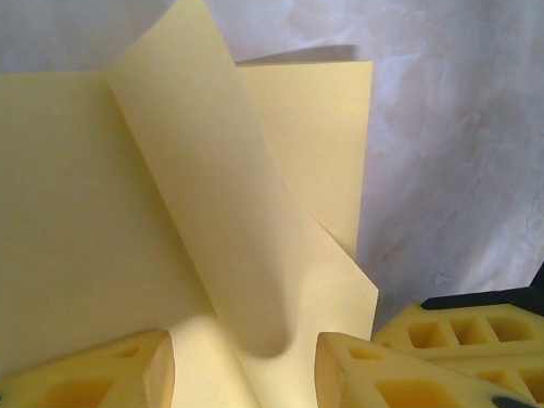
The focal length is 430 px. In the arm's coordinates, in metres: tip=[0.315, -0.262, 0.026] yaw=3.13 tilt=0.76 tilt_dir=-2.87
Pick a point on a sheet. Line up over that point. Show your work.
Sheet: pixel (40, 215)
Spot straight below the gripper: (210, 330)
Offset right in the picture ≈ -0.035 m
Offset up in the picture ≈ 0.036 m
Picture right, in the arm's axes = (cos(yaw), sin(yaw)) = (cos(3.13), sin(3.13)) = (-1.000, 0.012)
Picture up, in the arm's axes = (-sin(yaw), cos(yaw)) = (-0.012, -1.000)
Move = offset right × picture right + offset up × picture up = -0.035 × (-1.000, 0.012) + 0.036 × (-0.012, -1.000) = (0.035, -0.036) m
Target = tip + move = (0.315, -0.262) + (0.035, -0.036) = (0.350, -0.298) m
Distance to move = √(0.035² + (-0.036)²) = 0.050 m
Lined up to begin with (within 0.02 m)? 0.050 ≥ 0.02, so no
